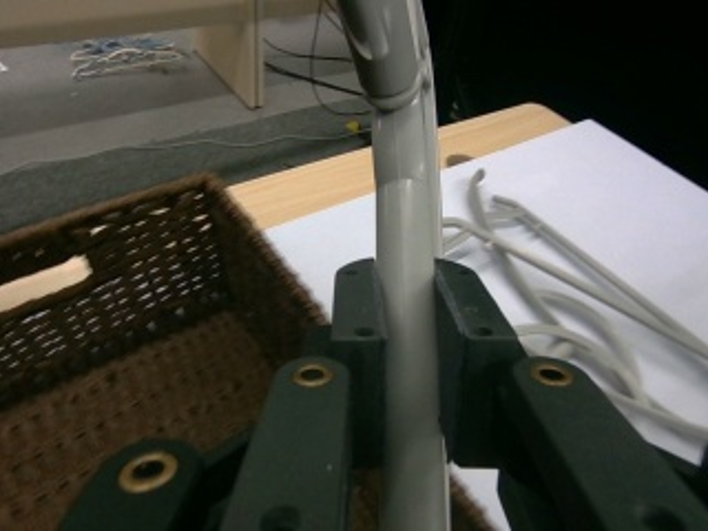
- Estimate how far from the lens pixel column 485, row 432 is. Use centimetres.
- approximately 7.9 centimetres
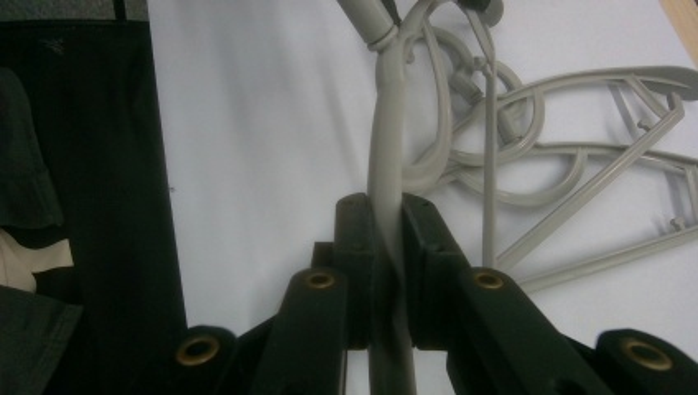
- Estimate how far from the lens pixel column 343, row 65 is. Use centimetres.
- approximately 27.6 centimetres
